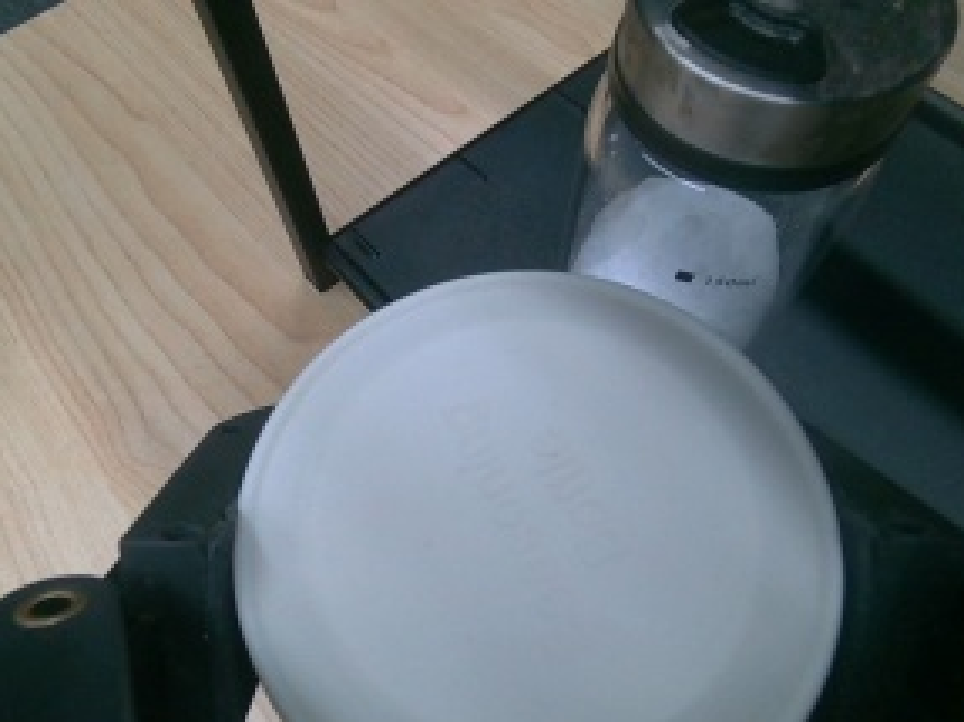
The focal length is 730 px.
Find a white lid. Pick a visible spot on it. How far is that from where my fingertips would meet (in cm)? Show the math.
Where the fingertips would meet: at (493, 447), depth ≈ 11.2 cm
White lid: at (539, 562), depth ≈ 7.2 cm
Forward = object depth - fingertip depth = 7.2 - 11.2 = -4.0 cm
Right of the fingertips ≈ 0.1 cm
Down from the fingertips ≈ 0.9 cm
Distance = √(forward² + right² + down²) = √((-4.0)² + 0.1² + 0.9²) = 4.1 cm
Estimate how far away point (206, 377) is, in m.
0.231
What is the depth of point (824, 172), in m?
0.122
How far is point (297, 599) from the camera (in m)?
0.072
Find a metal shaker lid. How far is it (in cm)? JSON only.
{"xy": [774, 85], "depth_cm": 11.3}
